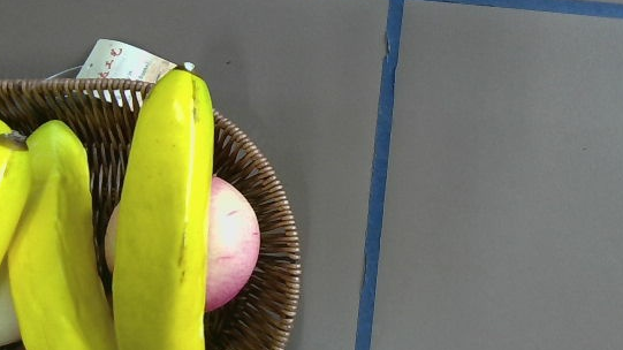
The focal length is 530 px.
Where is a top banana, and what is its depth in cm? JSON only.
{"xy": [166, 192], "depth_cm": 23.3}
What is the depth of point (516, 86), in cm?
36.0
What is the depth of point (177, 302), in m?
0.239
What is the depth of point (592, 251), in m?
0.357
